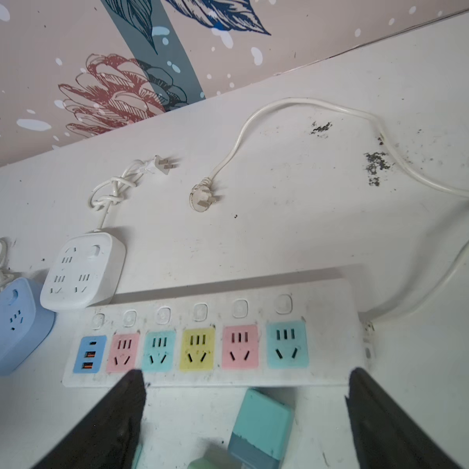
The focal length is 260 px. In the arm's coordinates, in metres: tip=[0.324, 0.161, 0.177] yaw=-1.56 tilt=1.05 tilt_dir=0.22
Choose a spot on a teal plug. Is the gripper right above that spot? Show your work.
Teal plug: at (261, 422)
Going straight down, the gripper lands at: (310, 392)
Offset right in the picture ≈ -0.037 m
Offset up in the picture ≈ -0.019 m
Picture right, in the arm's axes = (cos(yaw), sin(yaw)) = (cos(-1.56), sin(-1.56)) = (0.011, -1.000)
Picture up, in the arm's axes = (-sin(yaw), cos(yaw)) = (1.000, 0.011)
Move = offset right · picture right + offset up · picture up = -0.037 · (0.011, -1.000) + (-0.019) · (1.000, 0.011) = (-0.019, 0.037) m
New position = tip + move = (0.324, 0.161) + (-0.019, 0.037) = (0.305, 0.198) m
Distance to move = √((-0.019)² + 0.037²) = 0.042 m
Lined up (within 0.02 m)? 0.042 ≥ 0.02, so no
